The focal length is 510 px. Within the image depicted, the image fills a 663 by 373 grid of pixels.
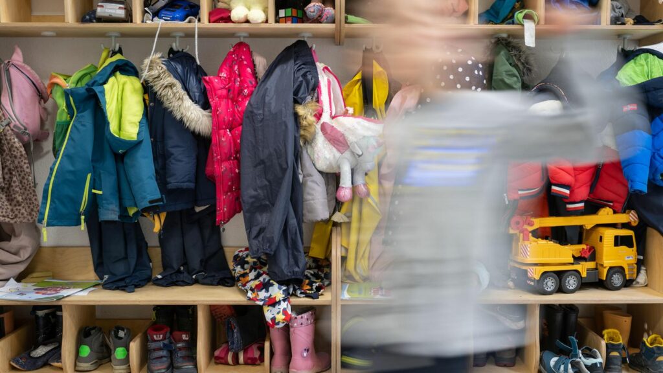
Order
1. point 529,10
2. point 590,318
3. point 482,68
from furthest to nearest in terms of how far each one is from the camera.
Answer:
point 590,318 > point 529,10 > point 482,68

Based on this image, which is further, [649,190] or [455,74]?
[649,190]

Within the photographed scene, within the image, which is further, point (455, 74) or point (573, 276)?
point (573, 276)

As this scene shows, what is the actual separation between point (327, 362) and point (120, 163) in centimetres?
116

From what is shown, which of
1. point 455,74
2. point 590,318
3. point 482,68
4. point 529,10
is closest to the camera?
point 455,74

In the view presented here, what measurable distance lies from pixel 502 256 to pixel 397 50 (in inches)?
30.8

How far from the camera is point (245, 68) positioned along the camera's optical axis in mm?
2098

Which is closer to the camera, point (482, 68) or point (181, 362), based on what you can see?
point (482, 68)

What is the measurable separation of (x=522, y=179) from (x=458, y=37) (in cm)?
41

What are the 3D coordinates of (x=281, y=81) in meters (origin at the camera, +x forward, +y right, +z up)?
(1.98, -0.19, 0.41)

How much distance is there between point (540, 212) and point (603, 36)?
0.75 metres

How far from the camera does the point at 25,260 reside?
7.29 feet

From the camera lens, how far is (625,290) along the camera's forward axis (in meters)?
2.13

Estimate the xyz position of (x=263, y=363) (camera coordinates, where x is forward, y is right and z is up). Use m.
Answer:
(2.13, -0.29, -0.74)

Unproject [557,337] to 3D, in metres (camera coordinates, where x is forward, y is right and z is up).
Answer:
(2.16, 0.96, -0.64)

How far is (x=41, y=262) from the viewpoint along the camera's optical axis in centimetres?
235

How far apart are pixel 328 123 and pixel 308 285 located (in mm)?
664

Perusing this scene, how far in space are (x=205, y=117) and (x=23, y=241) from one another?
99 centimetres

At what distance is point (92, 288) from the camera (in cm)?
215

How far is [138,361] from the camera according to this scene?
2072mm

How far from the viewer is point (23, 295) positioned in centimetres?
200

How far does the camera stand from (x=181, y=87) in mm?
2006

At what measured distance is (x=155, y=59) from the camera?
1981 mm
